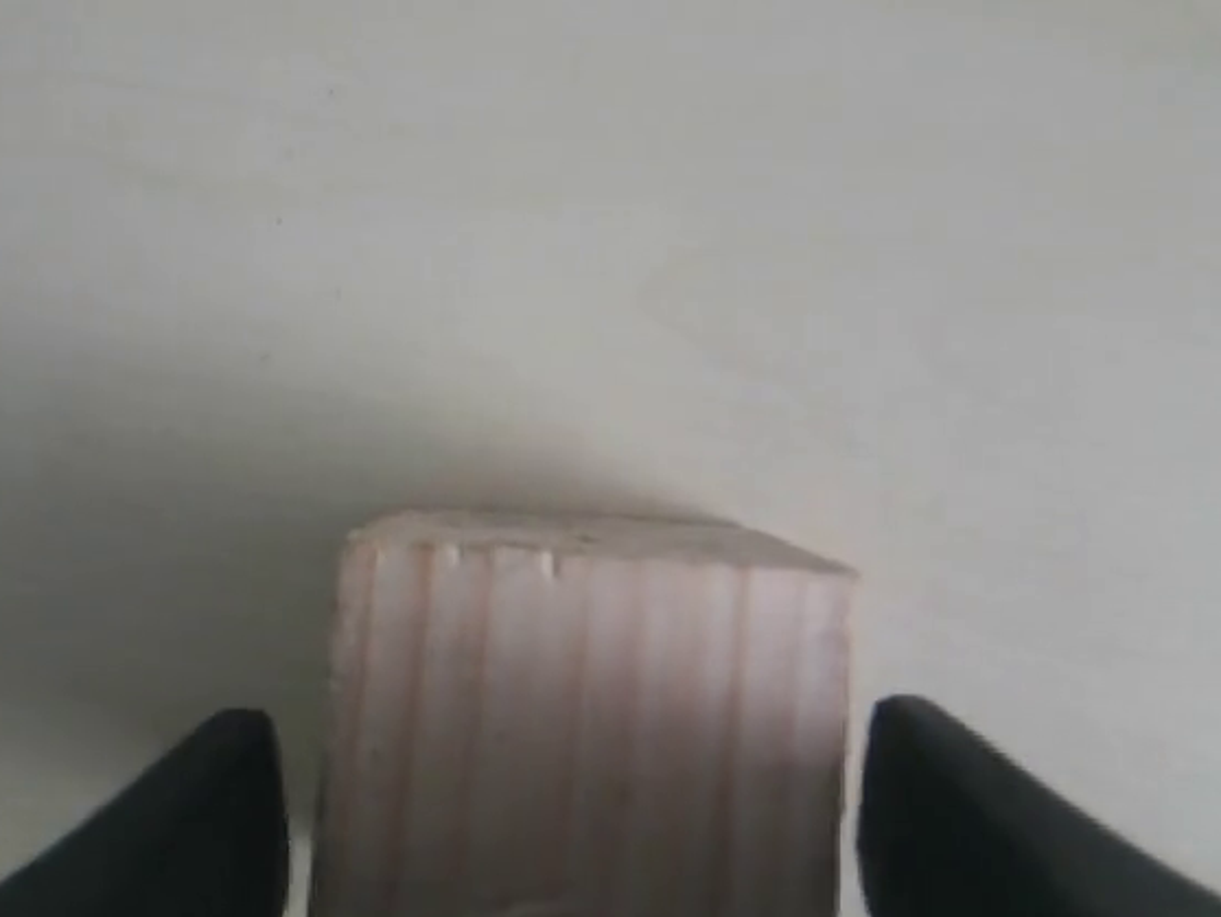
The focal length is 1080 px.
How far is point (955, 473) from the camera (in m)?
0.151
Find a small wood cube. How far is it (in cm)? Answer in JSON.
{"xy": [578, 830], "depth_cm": 10.0}
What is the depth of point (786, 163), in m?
0.150
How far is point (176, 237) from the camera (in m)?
0.151
